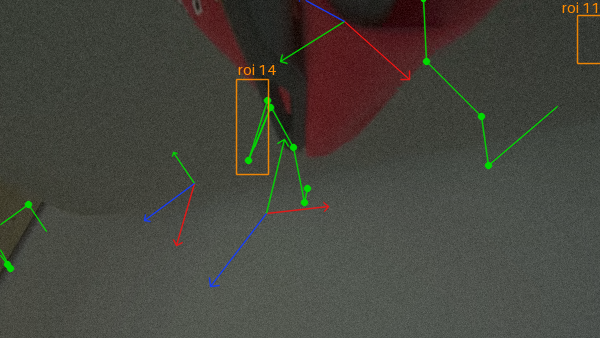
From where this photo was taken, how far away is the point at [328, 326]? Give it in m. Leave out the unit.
0.580

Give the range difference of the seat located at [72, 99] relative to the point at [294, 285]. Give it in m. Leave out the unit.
-0.213

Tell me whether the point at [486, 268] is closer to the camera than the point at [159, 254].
Yes

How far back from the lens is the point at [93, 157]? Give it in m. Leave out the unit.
0.519

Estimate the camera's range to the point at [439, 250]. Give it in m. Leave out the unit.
0.564

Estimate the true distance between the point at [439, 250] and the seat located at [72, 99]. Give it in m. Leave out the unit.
0.478

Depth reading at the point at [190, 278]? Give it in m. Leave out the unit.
0.737

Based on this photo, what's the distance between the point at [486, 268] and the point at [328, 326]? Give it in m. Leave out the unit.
0.221

